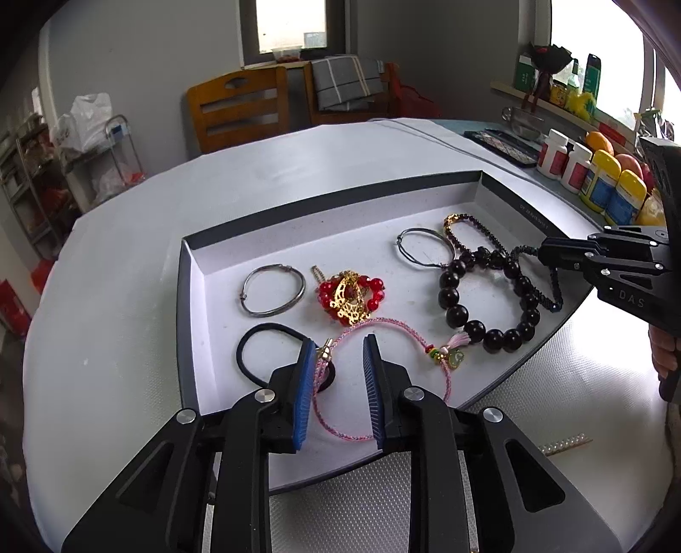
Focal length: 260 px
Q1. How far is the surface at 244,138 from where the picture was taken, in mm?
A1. I'd estimate 920 mm.

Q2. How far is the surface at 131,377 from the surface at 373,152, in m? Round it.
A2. Straight line: 0.40 m.

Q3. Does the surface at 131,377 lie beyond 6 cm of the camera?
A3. Yes.

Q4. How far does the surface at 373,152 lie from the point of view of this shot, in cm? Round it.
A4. 36 cm from the camera.

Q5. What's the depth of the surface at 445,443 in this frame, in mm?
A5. 54 mm, roughly.

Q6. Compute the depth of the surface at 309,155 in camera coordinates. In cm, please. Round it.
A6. The surface at 309,155 sits about 35 cm away.

